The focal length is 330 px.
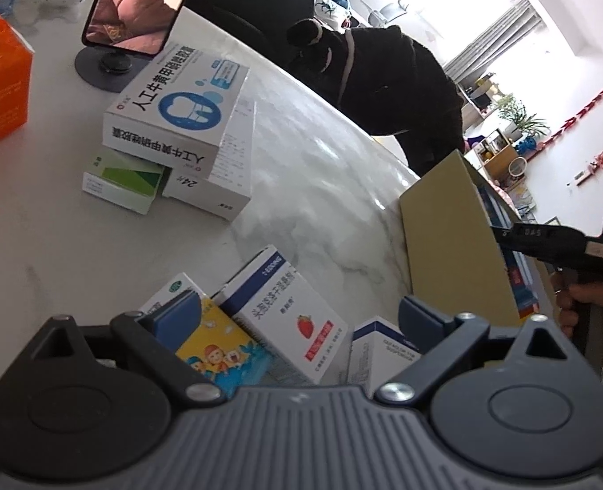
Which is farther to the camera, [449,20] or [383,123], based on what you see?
[449,20]

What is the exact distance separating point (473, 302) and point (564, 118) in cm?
364.2

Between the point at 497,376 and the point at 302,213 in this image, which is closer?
the point at 497,376

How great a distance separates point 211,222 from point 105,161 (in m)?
0.09

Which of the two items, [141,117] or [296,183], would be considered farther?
[296,183]

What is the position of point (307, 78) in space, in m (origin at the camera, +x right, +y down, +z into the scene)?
(0.017, -0.475, 0.864)

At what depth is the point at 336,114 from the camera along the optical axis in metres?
0.49

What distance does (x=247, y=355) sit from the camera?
185 millimetres

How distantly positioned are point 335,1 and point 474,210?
3.08 meters

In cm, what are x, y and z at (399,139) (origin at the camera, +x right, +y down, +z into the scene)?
(36.3, -38.5, 114.1)

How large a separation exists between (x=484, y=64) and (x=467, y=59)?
0.912 ft

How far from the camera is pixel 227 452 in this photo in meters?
0.05

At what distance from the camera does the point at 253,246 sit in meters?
0.26

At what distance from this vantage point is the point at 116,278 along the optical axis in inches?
7.00

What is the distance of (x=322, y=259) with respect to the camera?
304mm

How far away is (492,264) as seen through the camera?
0.917 feet

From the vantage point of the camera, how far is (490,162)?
2.90m

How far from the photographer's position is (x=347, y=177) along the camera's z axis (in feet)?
1.34

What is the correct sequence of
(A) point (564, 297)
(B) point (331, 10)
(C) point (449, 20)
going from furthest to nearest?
(C) point (449, 20) → (B) point (331, 10) → (A) point (564, 297)

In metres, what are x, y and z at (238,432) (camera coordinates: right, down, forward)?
(-0.011, 0.033, 0.051)

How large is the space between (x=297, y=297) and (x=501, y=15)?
5029 millimetres

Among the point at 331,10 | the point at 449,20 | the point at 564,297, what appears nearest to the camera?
the point at 564,297

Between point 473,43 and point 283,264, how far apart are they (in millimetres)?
4880
